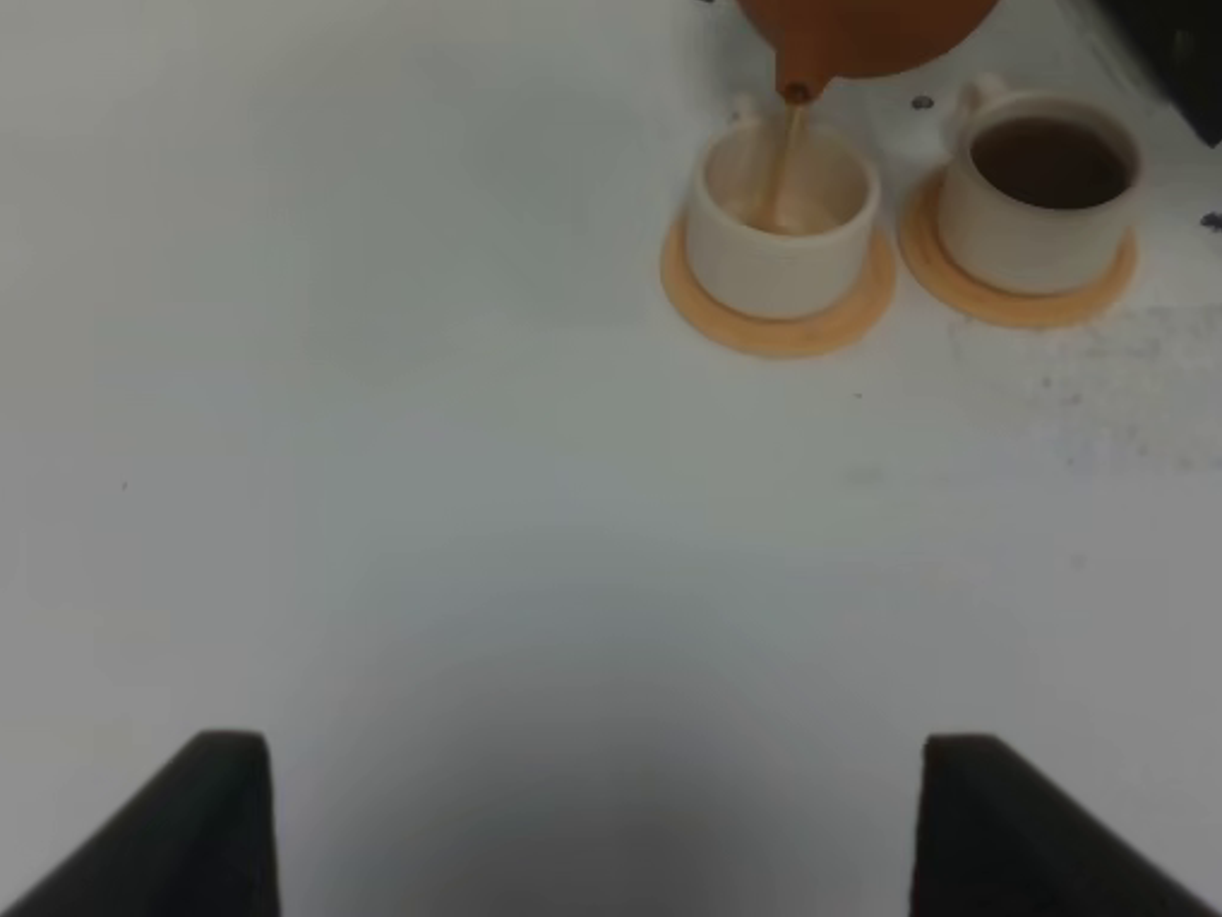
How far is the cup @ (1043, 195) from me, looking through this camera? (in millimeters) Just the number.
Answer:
455
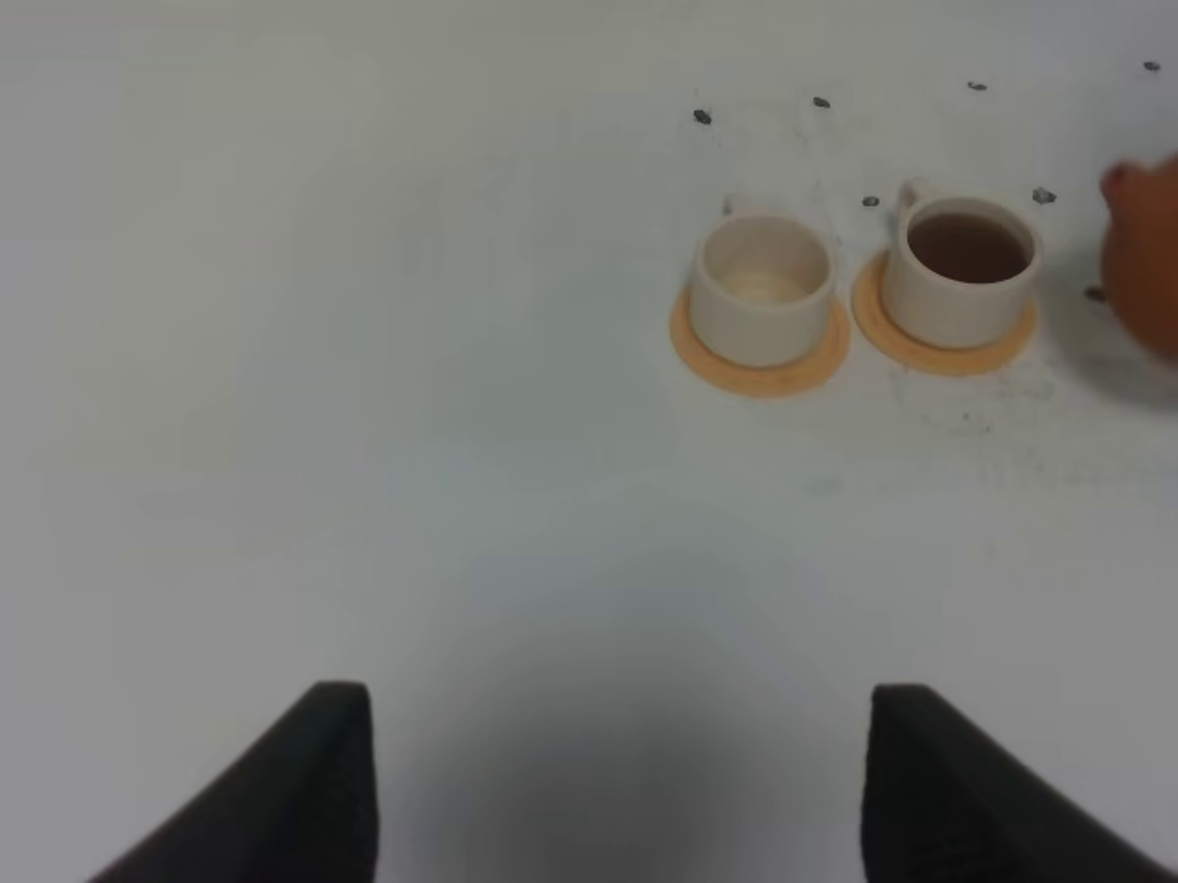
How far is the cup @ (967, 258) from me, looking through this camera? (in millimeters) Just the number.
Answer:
453
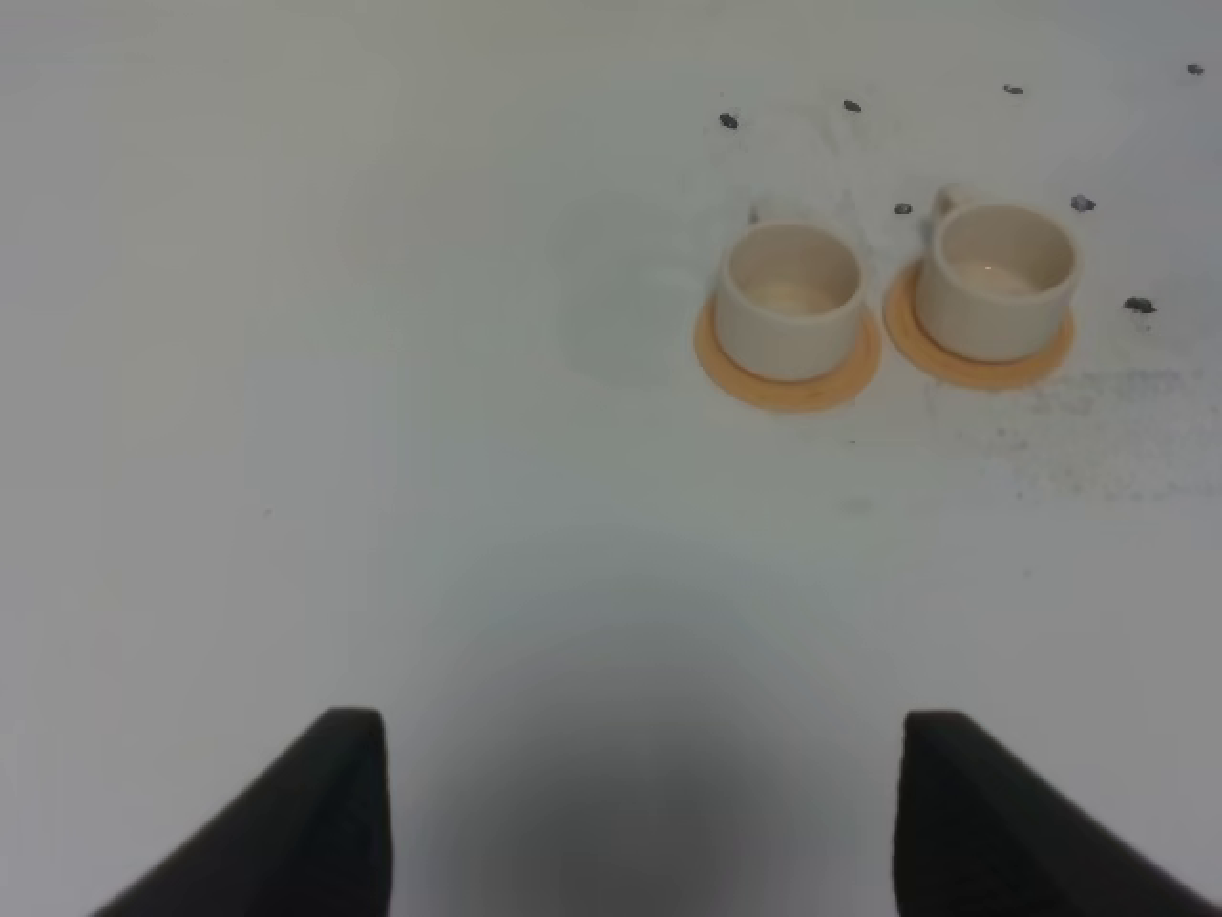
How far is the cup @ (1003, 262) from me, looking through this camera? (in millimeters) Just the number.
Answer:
464
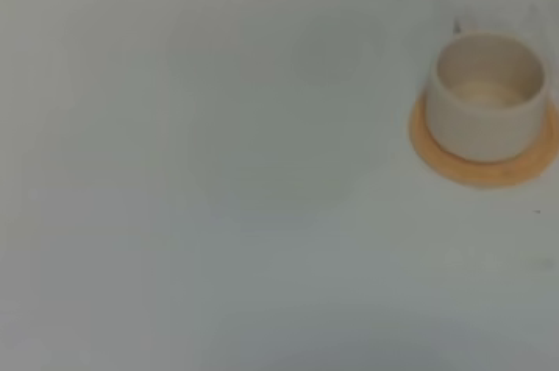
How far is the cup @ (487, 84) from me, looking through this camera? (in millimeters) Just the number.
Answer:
461
